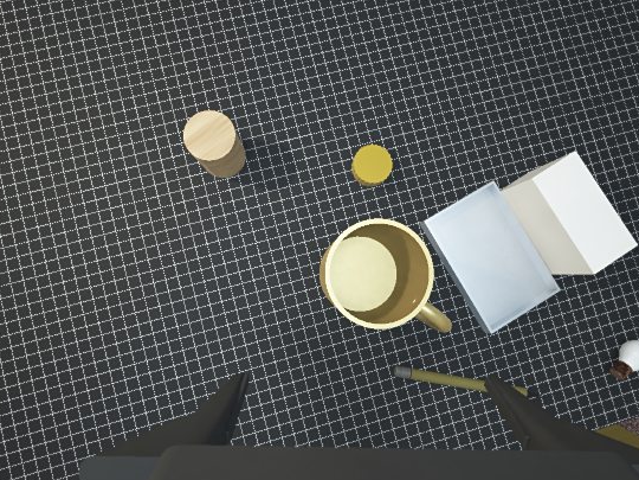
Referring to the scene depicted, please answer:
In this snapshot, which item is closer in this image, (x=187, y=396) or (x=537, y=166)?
(x=187, y=396)

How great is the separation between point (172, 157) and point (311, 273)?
0.534 ft

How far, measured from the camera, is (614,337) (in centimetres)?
34.9

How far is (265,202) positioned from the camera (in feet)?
1.137

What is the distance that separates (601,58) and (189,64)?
396mm

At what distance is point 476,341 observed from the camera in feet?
1.126

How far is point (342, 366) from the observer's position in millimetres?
336

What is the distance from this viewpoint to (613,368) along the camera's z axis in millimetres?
333

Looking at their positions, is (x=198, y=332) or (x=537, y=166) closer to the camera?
(x=198, y=332)

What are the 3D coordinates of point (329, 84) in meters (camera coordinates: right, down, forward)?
(0.009, -0.145, 0.359)

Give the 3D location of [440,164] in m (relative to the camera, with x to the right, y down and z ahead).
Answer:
(0.113, -0.070, 0.357)

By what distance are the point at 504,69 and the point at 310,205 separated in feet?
0.753

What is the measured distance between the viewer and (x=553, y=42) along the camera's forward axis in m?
0.373

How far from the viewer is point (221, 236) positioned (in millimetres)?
342

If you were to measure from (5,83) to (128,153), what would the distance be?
0.413ft

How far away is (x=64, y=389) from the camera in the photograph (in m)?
0.325
